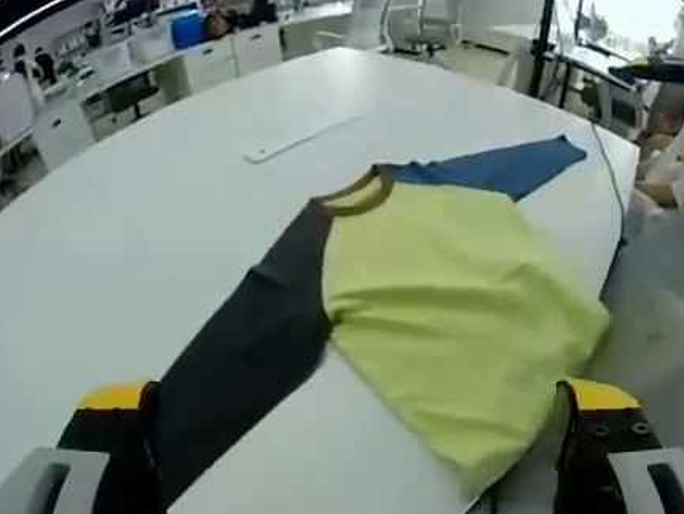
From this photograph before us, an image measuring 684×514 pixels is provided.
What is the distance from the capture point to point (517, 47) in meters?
1.726

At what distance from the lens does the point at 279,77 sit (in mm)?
960

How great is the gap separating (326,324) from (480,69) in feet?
13.782

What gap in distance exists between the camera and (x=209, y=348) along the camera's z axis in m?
0.332

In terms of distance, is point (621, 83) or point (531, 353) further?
point (621, 83)

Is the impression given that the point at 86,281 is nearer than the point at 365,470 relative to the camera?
No

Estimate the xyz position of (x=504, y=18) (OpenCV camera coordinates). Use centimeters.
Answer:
(238.7, -352.0, 364.8)

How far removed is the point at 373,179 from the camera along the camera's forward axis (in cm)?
51.1

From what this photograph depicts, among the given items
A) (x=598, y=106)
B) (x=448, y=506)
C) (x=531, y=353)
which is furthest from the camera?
(x=598, y=106)

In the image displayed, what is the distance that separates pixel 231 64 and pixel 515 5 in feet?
13.786

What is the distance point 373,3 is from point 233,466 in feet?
9.011

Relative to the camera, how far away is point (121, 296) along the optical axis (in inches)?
15.33

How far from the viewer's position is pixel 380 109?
0.714m

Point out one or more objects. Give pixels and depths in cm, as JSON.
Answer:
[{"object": "thin white strip", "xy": [306, 136], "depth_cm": 63.9}, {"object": "flat-lying cloth garment", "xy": [453, 297], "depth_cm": 34.4}, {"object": "large rounded smooth table", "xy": [118, 257], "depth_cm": 44.2}, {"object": "brown-ochre neckband", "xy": [354, 192], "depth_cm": 49.3}]

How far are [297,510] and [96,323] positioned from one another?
342 mm

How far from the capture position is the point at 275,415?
0.281 metres

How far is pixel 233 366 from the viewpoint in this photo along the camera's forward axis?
31.7cm

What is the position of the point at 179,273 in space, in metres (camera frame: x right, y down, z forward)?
(-0.215, 0.024, 0.411)
